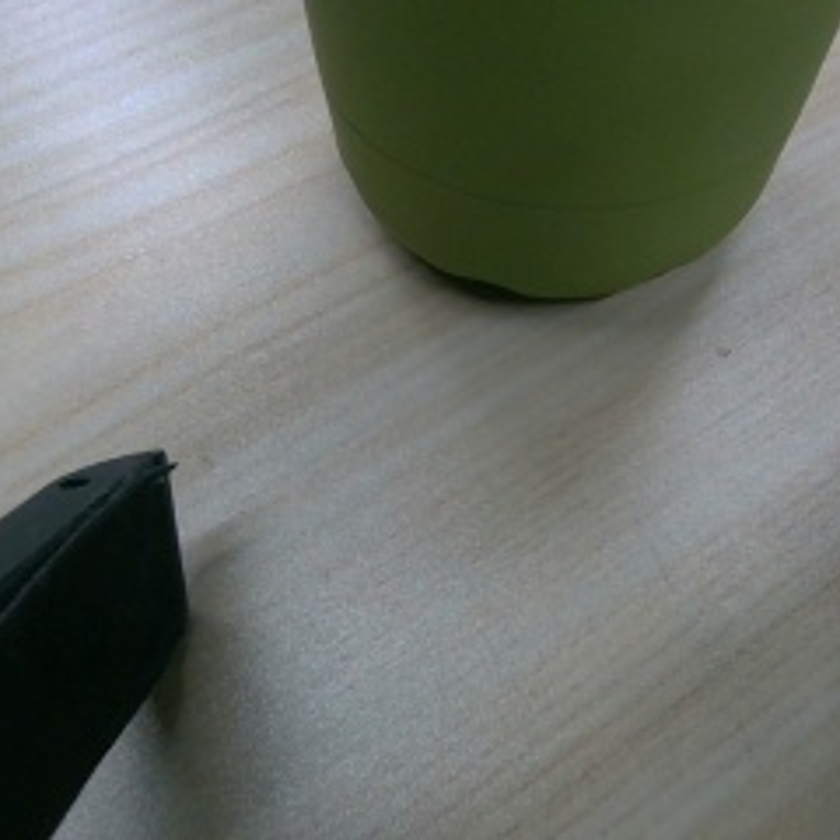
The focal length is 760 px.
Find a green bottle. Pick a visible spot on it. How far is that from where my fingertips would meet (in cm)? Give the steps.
Where the fingertips would meet: pixel (551, 470), depth ≈ 11.4 cm
Green bottle: pixel (561, 127), depth ≈ 8.5 cm
Ahead = object depth − fingertip depth = 8.5 − 11.4 = -2.9 cm
Right of the fingertips ≈ -0.1 cm
Down from the fingertips ≈ -4.0 cm
Straight-line distance = √(ahead² + right² + down²) = √((-2.9)² + (-0.1)² + (-4.0)²) = 4.9 cm
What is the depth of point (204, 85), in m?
0.141
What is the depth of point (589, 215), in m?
0.097
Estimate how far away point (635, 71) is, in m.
0.078
